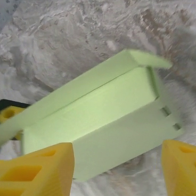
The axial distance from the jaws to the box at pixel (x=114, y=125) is 3 inches.
